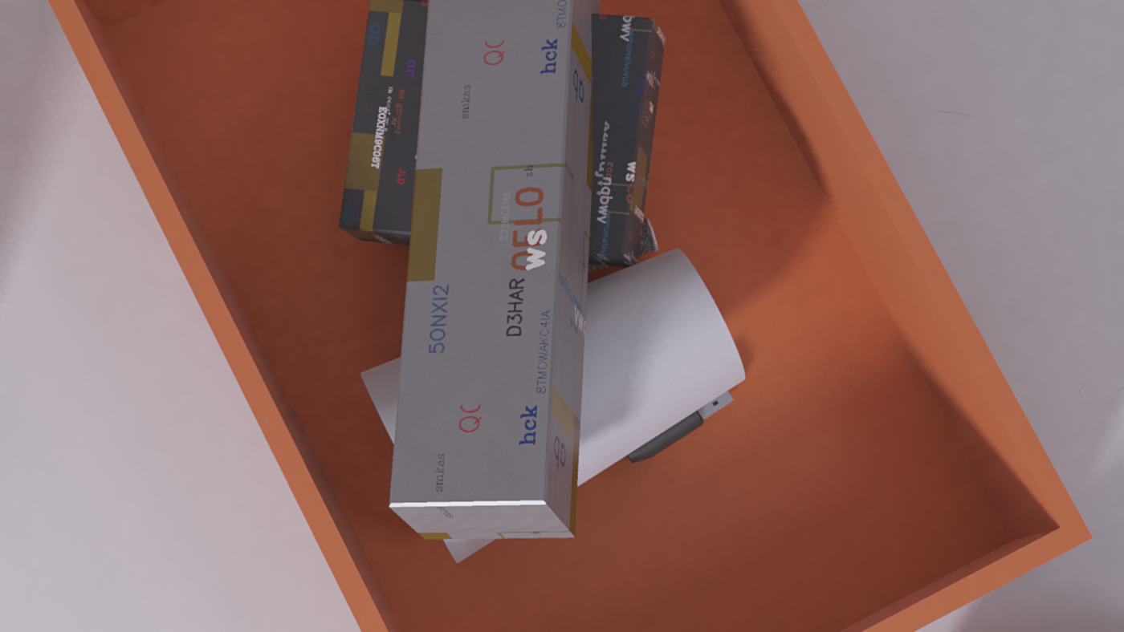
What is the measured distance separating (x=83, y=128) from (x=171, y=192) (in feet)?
0.289

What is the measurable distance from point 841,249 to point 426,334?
0.533ft

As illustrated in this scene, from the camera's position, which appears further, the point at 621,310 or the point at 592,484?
the point at 592,484

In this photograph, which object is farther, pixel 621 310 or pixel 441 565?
pixel 441 565

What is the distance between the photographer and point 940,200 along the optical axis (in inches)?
29.28

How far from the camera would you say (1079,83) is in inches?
29.51

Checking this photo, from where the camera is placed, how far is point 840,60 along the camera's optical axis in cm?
75.1

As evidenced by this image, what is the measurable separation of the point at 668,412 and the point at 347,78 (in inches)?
6.39

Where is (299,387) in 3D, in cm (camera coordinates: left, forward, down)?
(8.5, 73.2, 2.3)

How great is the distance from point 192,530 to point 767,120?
0.757 feet

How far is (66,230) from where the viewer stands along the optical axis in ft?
2.439

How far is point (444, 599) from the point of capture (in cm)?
72.2

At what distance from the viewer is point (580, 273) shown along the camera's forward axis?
2.198ft

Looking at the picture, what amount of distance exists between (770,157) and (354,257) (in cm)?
14.0

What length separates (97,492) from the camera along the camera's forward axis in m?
0.730

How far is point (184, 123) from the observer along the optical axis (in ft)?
2.447

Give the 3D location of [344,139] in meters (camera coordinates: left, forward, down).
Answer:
(0.072, 0.745, -0.058)

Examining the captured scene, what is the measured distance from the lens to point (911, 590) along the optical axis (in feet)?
2.367

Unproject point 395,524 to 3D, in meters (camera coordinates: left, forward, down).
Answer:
(0.054, 0.725, 0.067)

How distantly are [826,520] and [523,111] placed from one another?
170 millimetres
